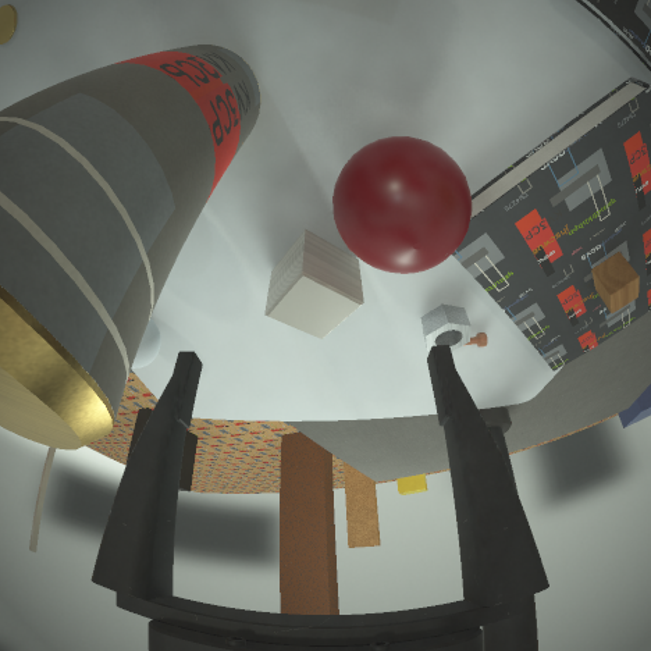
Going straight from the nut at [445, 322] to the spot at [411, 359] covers 6.9 cm.
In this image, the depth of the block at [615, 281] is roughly 14.4 cm.
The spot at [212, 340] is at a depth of 23.9 cm.
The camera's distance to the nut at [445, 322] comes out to 20.1 cm.
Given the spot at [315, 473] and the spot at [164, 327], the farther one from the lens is the spot at [315, 473].
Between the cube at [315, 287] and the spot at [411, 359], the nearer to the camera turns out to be the cube at [315, 287].
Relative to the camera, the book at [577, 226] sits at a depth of 13.7 cm.
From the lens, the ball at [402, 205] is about 9.7 cm away.
